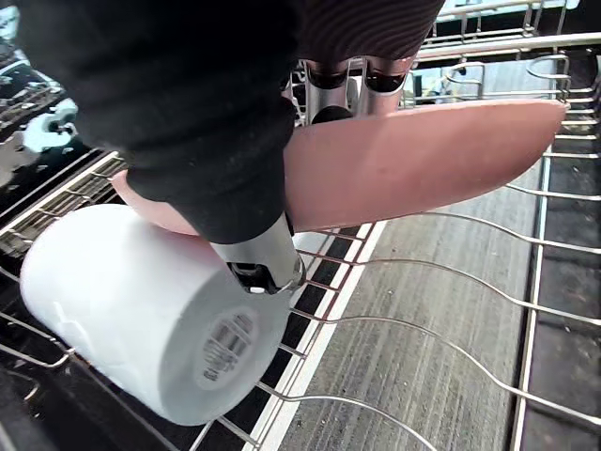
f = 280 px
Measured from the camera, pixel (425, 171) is 8.7 cm away.
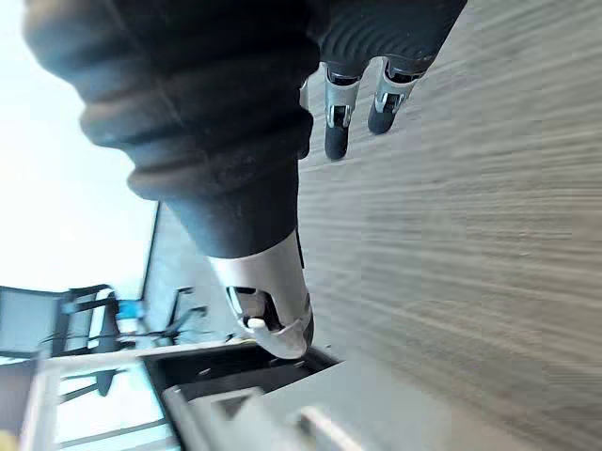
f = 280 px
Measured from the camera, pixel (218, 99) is 4.5 cm away.
